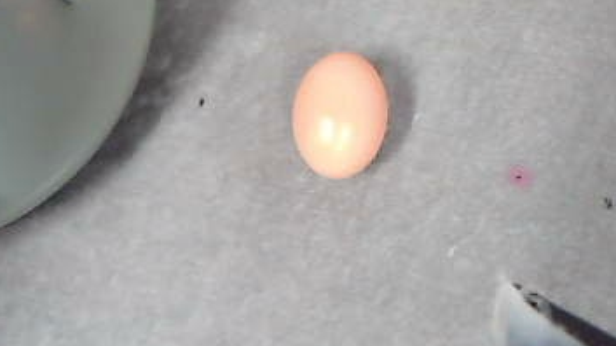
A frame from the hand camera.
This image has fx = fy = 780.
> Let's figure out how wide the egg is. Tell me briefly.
About 1.6 inches.
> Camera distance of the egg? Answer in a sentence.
It's 13.5 inches away.
